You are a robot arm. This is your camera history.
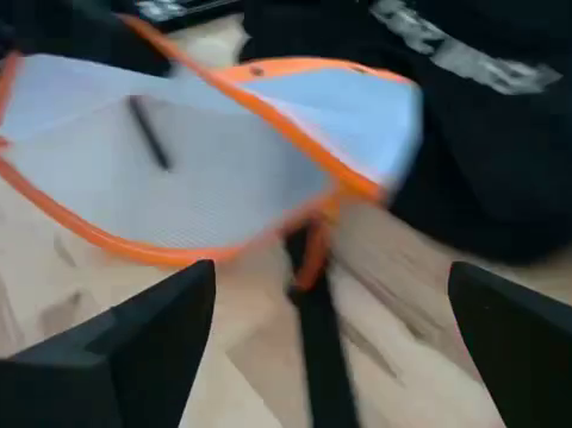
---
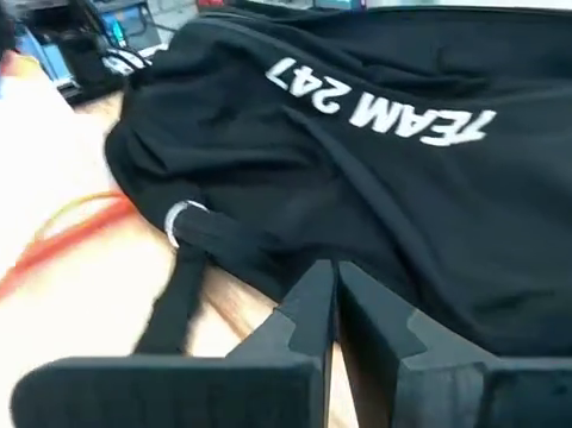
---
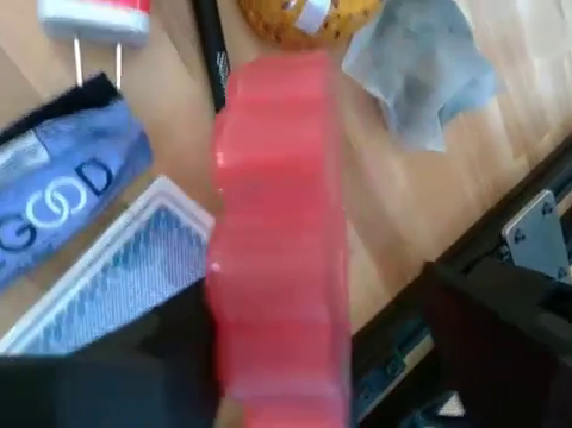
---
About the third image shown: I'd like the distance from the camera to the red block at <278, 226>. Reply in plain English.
The distance between the lens and the red block at <278, 226> is 69 mm.
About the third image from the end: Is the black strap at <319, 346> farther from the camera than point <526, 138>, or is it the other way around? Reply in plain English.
From the camera's viewpoint, the farther of the black strap at <319, 346> and point <526, 138> is point <526, 138>.
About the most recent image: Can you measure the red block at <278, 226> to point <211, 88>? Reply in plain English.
The distance of the red block at <278, 226> from point <211, 88> is about 116 mm.
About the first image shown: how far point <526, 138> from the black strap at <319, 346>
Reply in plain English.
Between point <526, 138> and the black strap at <319, 346>, the distance is 209 mm.
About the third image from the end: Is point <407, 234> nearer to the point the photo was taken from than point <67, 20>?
no
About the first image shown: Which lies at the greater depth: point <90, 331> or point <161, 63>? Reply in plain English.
Of the pair point <90, 331> and point <161, 63>, the one farther out is point <161, 63>.
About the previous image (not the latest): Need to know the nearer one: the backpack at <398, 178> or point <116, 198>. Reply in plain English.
Comparing the backpack at <398, 178> with point <116, 198>, the nearer to the camera is the backpack at <398, 178>.
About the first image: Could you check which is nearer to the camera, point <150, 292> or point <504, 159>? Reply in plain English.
Checking point <150, 292> against point <504, 159>, the one with less depth is point <150, 292>.
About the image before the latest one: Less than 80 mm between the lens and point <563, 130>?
no
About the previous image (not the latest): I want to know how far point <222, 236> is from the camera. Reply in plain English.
The range from the camera to point <222, 236> is 247 mm.
